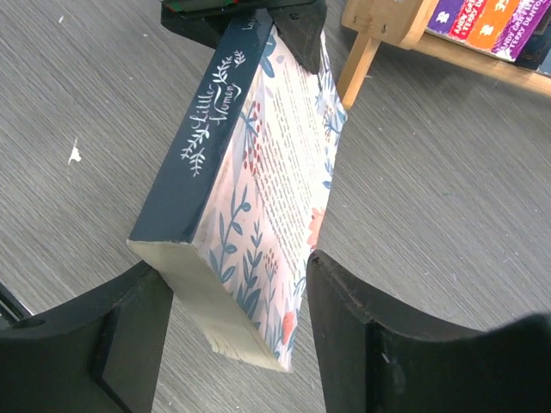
sensor-to-point at (222, 120) distance:
13 cm
the point at (458, 88) distance from viewpoint:
45 cm
the point at (312, 105) z-depth:
20 cm
line length the point at (119, 205) to the point at (458, 88):
40 cm
line length the point at (222, 120) to the point at (312, 105):
9 cm
depth offset the point at (354, 127) relative to the point at (119, 205):
10 cm
